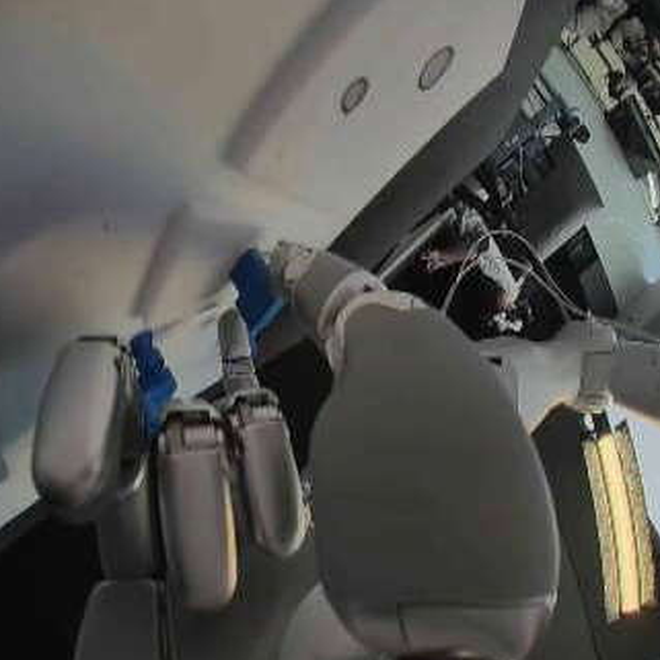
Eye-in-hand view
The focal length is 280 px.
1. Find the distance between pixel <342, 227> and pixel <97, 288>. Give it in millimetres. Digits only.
174
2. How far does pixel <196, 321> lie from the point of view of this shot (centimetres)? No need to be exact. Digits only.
16
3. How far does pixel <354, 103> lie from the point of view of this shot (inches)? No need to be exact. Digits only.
4
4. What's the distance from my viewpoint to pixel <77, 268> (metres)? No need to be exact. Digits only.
0.06
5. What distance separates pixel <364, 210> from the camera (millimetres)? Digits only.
243
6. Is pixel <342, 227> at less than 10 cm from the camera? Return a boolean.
false
